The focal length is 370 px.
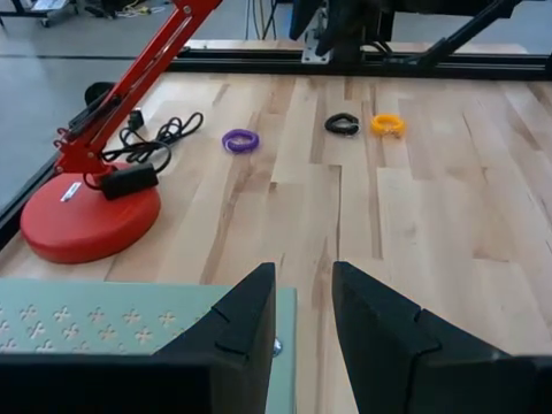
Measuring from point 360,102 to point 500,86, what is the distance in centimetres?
25.4

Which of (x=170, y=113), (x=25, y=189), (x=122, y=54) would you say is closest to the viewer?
(x=25, y=189)

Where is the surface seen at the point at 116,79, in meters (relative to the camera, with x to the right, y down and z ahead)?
(-1.291, -1.029, 2.999)

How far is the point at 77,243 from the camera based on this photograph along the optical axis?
0.37m

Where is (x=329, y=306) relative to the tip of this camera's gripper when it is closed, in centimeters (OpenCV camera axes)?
(3.9, 6.9, 22.4)

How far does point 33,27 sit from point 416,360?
17.352 feet

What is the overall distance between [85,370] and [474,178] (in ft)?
1.65

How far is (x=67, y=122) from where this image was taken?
250.2cm

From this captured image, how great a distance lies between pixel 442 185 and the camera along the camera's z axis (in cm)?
45.2

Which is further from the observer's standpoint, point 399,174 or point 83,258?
point 399,174

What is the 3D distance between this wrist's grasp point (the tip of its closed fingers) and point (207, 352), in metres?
0.06

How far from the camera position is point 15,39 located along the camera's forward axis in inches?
151.10

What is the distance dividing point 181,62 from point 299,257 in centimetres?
53.6

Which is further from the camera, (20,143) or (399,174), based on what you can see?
(20,143)

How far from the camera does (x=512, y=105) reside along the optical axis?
59.4cm

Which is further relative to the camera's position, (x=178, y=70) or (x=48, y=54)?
(x=48, y=54)

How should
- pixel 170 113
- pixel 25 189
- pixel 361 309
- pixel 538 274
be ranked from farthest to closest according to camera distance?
pixel 170 113, pixel 25 189, pixel 538 274, pixel 361 309

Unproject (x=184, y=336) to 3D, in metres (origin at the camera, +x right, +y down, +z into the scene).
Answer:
(-0.016, 0.022, 0.063)

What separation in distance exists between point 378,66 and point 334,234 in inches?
16.59

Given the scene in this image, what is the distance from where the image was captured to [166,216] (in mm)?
428

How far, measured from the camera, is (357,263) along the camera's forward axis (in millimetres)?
369

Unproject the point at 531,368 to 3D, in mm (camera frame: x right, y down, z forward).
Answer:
(26, 16, 37)

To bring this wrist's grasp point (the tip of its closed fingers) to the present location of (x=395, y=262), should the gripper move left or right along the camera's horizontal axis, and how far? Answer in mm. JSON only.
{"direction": "right", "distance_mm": 108}

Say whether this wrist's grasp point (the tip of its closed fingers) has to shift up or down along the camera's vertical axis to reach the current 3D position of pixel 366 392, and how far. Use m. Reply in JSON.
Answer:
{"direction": "down", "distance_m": 0.020}

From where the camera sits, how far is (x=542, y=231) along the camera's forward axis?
0.39 meters

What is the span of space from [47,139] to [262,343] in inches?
108.72

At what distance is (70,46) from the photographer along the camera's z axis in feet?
11.81
